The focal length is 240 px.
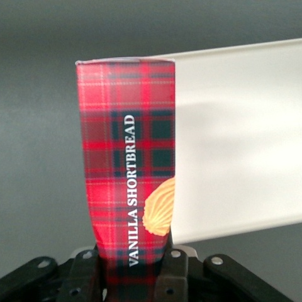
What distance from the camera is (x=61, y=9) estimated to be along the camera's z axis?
313 mm

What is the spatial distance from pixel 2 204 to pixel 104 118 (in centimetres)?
31.4

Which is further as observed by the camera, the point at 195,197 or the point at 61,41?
the point at 195,197

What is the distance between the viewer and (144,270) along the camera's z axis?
115 millimetres

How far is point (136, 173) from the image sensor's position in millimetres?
106

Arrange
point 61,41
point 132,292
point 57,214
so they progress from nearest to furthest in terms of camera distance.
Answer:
point 132,292, point 61,41, point 57,214

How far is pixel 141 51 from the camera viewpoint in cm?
32.6

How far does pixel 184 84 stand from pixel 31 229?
0.967ft

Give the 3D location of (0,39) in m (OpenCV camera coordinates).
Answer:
(-0.191, -0.141, 0.313)

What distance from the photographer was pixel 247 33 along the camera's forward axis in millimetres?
331

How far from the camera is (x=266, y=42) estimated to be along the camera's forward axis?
33.2 centimetres

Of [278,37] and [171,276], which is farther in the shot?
[278,37]

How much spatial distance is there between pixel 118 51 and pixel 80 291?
300mm

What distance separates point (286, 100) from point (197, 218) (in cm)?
21.2

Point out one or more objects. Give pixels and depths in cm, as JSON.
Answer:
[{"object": "tray", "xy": [265, 138], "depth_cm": 35.1}, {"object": "box", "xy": [129, 157], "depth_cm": 10.4}]

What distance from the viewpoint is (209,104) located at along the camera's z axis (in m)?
0.340

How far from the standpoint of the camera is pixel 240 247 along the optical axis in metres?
0.374

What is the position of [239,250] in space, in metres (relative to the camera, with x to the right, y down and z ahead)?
(0.137, 0.154, 0.374)
